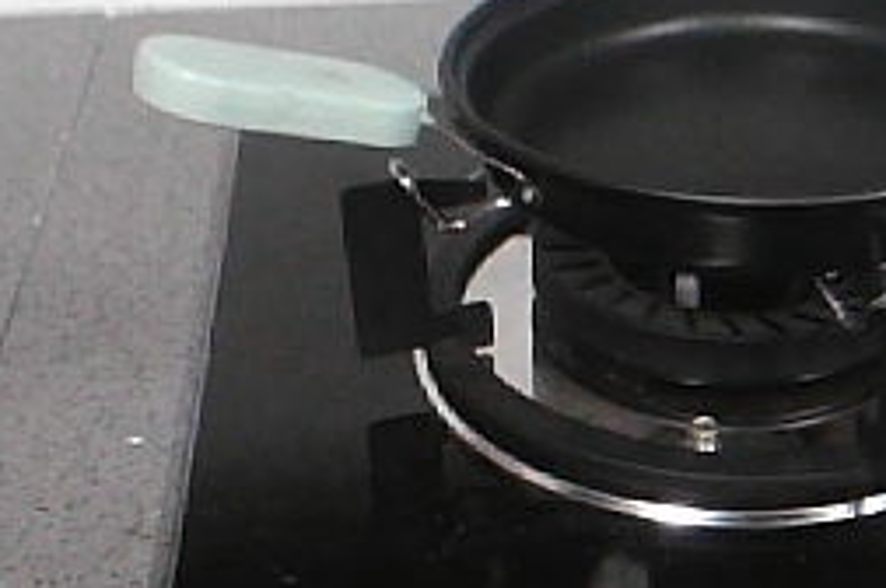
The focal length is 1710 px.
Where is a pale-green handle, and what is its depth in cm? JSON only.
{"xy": [250, 89], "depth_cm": 36.0}
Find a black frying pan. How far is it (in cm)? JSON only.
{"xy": [765, 106], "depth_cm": 48.6}
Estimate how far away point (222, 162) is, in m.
0.586
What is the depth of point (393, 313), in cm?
44.7
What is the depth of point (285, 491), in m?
0.433
